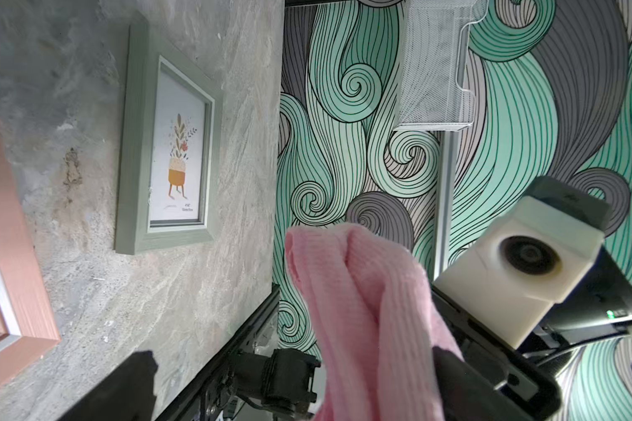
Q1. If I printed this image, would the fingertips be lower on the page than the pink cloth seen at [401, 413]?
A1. no

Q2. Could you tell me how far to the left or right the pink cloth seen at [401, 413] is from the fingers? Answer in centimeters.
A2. right 3

